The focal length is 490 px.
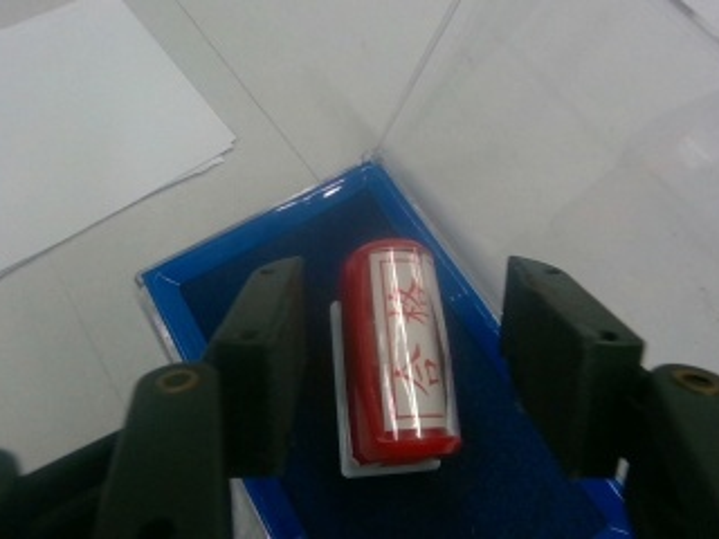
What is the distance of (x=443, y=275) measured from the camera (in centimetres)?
14.9

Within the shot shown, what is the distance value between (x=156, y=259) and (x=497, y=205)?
4.76 inches

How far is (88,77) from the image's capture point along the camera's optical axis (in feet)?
0.63

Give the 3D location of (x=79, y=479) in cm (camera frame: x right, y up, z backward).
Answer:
(-3.7, -2.8, -6.3)

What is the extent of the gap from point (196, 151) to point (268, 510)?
12.5 cm

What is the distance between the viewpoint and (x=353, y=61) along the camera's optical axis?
20.2cm

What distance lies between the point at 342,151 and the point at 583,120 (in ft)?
0.32

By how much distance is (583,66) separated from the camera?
8.18 inches

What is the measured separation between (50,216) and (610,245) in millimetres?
196

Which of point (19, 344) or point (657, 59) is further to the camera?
point (657, 59)

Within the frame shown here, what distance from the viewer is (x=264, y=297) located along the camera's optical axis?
8.9 cm

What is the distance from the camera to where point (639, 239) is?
17.5cm

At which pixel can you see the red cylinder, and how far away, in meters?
(401, 349), 0.103 meters

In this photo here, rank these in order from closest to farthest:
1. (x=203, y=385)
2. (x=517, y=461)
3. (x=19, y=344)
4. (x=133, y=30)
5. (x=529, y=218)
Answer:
1. (x=203, y=385)
2. (x=517, y=461)
3. (x=19, y=344)
4. (x=529, y=218)
5. (x=133, y=30)

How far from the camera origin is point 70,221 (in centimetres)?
16.6

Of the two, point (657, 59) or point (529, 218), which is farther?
point (657, 59)

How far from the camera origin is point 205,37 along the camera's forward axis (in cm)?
20.4

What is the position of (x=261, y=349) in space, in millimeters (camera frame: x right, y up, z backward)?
(-15, -12, -75)
